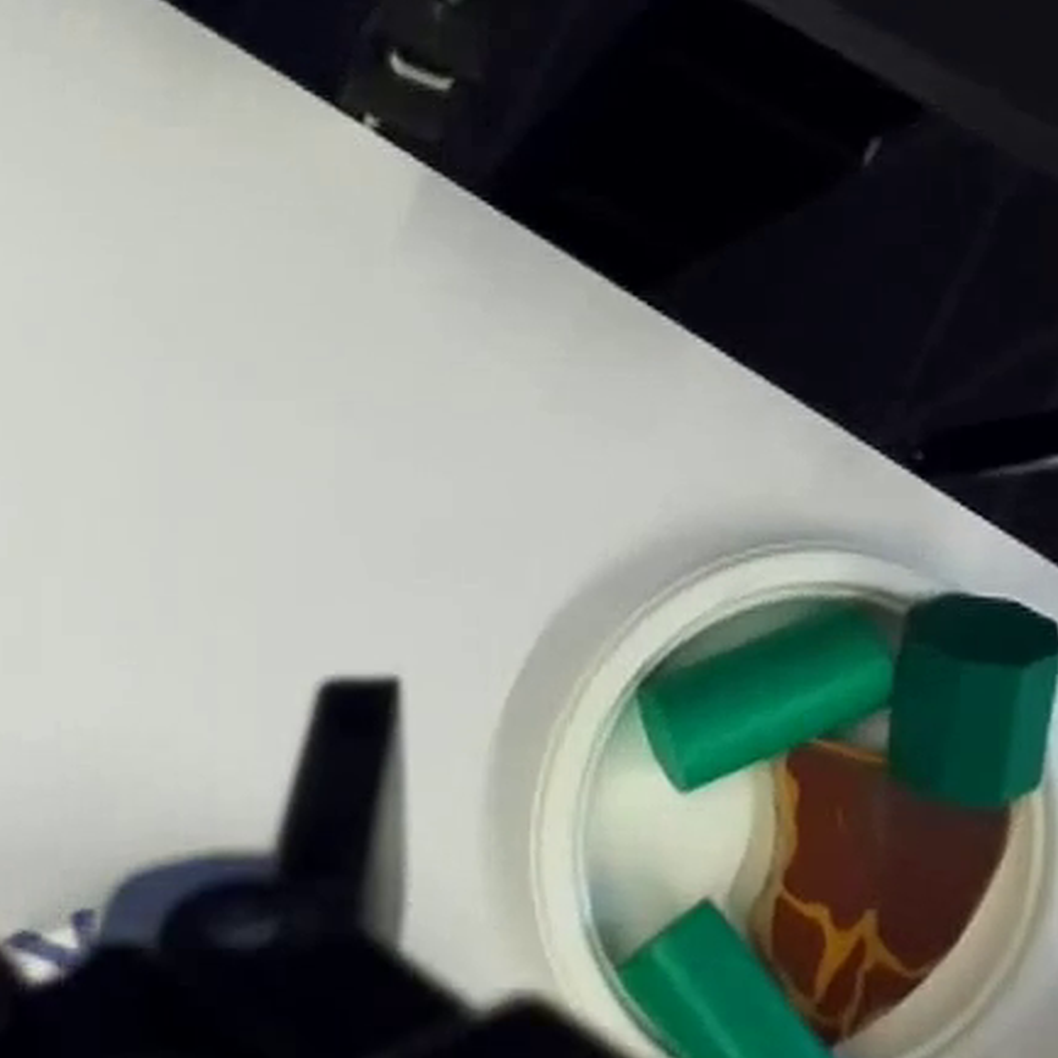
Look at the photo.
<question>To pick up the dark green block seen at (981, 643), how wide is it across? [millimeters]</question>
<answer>38</answer>
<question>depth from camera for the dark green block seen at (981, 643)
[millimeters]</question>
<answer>443</answer>
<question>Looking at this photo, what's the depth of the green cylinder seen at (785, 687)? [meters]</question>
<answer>0.445</answer>
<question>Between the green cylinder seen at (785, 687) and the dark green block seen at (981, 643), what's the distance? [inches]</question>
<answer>1.9</answer>
